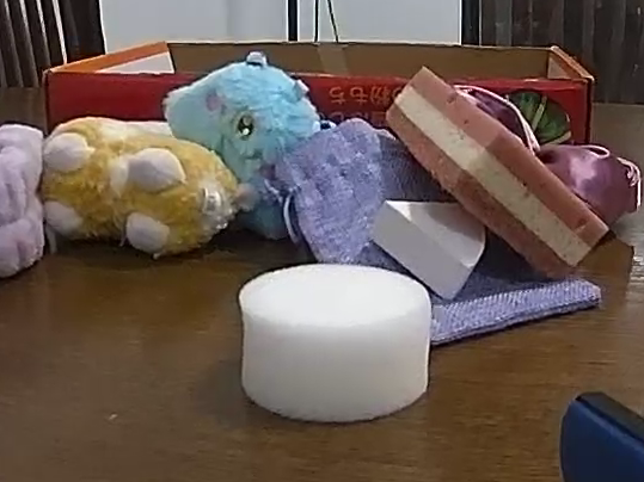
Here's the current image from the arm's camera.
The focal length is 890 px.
(1) If this photo were rotated 360 degrees, which side would the striped sponge be on, right or left?
Solution: right
(2) Between saying the striped sponge is on the photo's right and saying it is on the photo's left, which is accurate, the first or the second?
Solution: the first
(3) If this image were split down the middle into two tiles, which tile would lack the part of the red cardboard box at 90,91, left or right?
Solution: right
